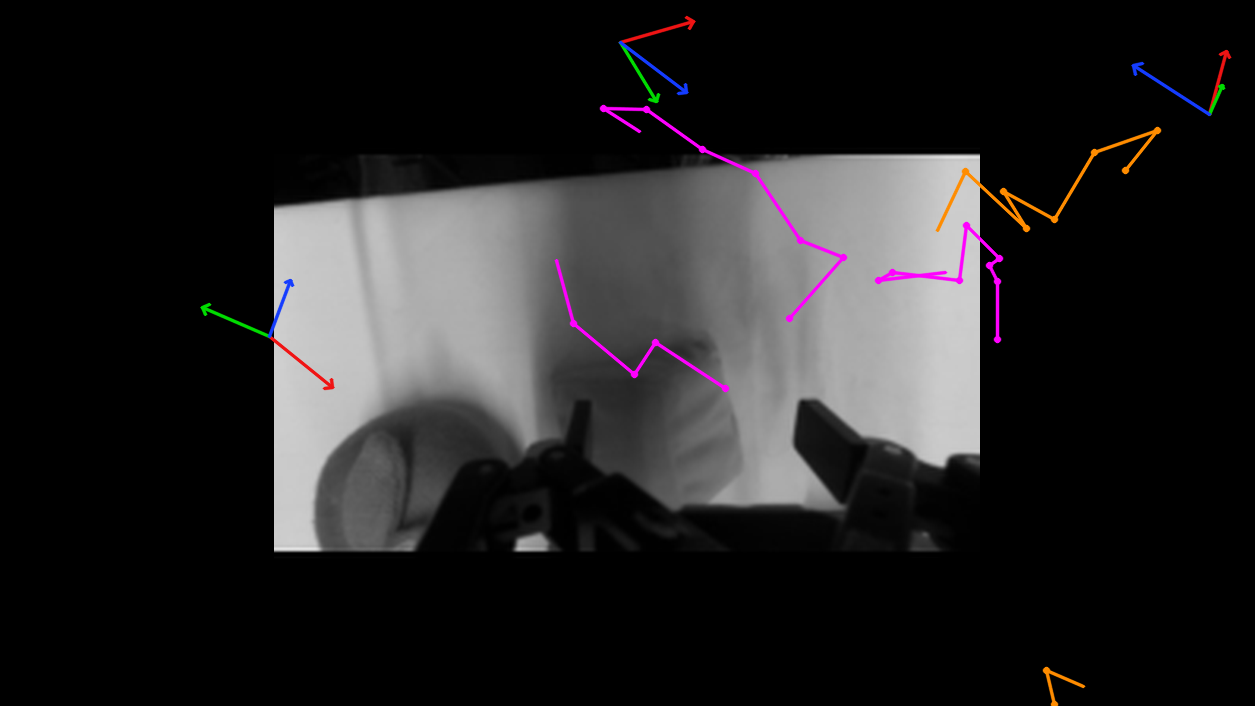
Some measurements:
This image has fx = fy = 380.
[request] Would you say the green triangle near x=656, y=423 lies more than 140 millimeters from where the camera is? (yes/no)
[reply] yes
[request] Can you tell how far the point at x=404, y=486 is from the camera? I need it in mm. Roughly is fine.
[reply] 154 millimeters
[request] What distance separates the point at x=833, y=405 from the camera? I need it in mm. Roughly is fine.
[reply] 231 millimeters
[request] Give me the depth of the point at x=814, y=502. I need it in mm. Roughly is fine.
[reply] 239 millimeters
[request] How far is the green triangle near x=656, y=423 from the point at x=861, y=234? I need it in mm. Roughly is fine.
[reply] 162 millimeters
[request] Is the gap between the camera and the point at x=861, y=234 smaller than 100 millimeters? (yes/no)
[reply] no
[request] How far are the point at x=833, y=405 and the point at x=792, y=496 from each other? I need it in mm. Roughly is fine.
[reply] 62 millimeters
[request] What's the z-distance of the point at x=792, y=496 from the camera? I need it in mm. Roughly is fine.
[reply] 238 millimeters
